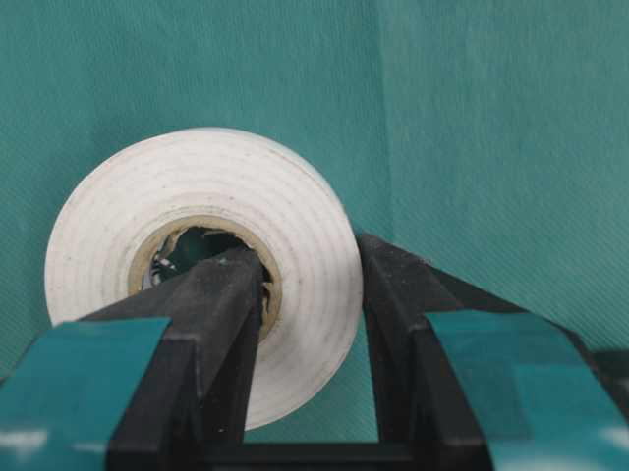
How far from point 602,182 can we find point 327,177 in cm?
7.3

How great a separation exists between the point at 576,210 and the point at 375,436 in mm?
84

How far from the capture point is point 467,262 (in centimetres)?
16.9

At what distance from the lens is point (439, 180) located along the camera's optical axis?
16.4 centimetres

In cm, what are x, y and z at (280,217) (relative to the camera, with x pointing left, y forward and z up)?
(0.5, 12.9, 0.3)

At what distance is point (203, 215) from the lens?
0.128 m

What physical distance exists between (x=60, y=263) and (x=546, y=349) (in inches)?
3.84

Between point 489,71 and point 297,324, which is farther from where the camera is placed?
point 489,71

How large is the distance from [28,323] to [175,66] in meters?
0.081

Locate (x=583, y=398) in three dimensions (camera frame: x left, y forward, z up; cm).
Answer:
(-3.0, 6.8, -1.8)

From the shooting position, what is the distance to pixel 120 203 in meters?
0.128

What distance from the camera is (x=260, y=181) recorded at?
0.417 ft

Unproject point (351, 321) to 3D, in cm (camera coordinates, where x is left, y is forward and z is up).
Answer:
(-1.0, 13.7, -2.0)

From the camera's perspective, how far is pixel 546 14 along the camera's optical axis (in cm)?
15.5

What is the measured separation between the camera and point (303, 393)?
14.1 cm

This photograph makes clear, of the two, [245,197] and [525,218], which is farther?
[525,218]

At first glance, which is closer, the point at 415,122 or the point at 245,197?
the point at 245,197

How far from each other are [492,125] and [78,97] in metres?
0.107

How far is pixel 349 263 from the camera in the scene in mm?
134

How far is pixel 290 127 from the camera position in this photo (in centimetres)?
16.1
